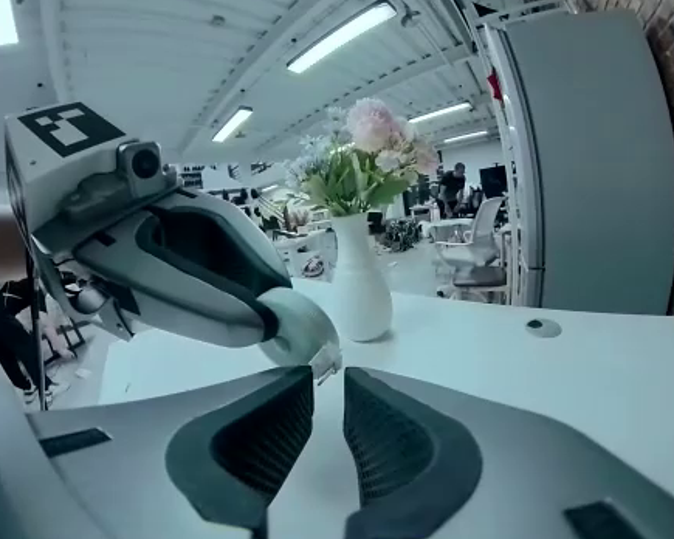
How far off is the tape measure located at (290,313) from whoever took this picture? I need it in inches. 4.0 inches
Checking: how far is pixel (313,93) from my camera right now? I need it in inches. 119.5 inches
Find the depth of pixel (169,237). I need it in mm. 134 millimetres
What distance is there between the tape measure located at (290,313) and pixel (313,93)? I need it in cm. 399.5 centimetres
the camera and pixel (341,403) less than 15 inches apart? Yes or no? yes
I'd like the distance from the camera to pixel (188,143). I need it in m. 3.542 metres
